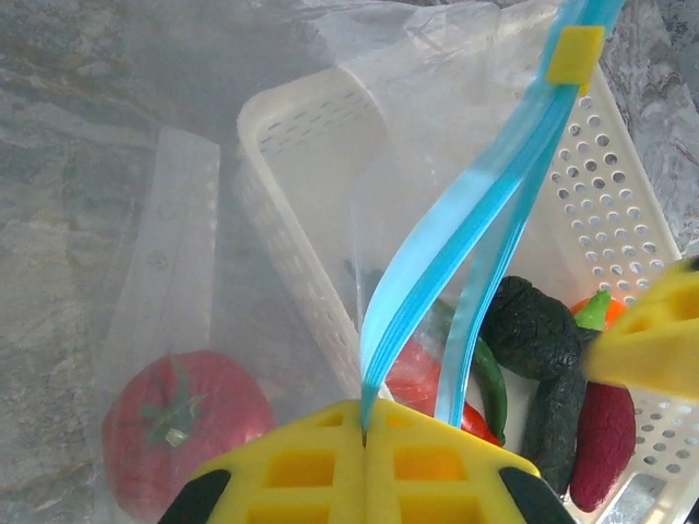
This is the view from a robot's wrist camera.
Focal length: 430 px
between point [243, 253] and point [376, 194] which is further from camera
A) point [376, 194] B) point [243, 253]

A)

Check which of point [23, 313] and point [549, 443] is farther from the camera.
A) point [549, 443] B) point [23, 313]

A)

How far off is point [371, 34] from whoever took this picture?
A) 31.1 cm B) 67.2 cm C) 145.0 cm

A)

